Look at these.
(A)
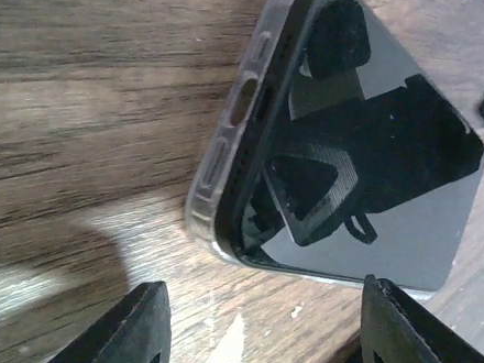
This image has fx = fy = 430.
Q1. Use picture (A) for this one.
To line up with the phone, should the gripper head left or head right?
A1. right

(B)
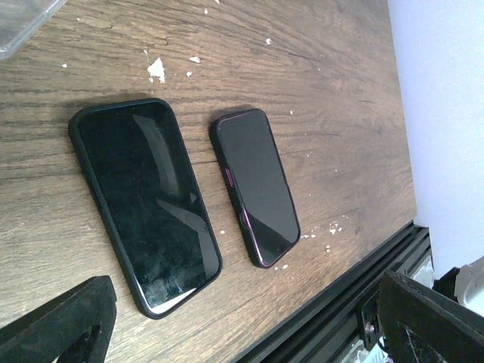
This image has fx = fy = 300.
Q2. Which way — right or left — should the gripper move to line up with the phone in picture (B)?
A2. left

